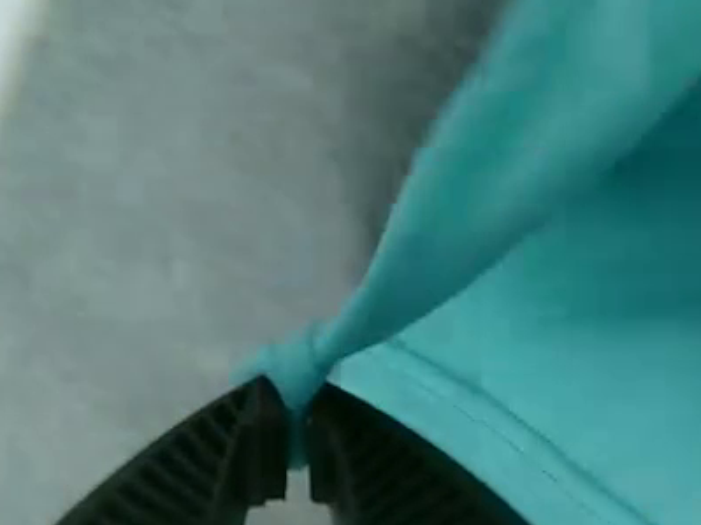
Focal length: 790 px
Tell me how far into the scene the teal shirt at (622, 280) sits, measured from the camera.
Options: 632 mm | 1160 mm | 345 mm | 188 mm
188 mm
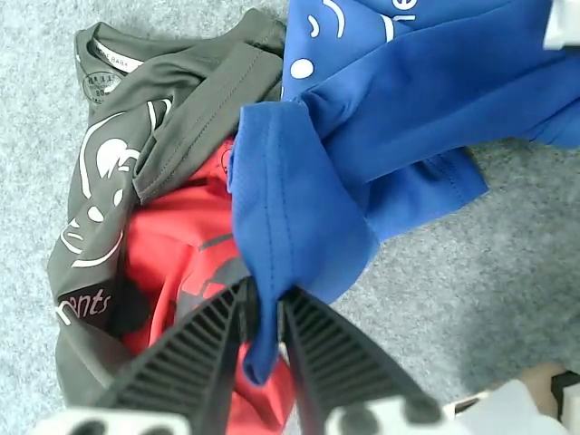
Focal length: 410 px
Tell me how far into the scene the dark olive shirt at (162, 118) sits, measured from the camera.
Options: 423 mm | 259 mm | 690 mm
259 mm
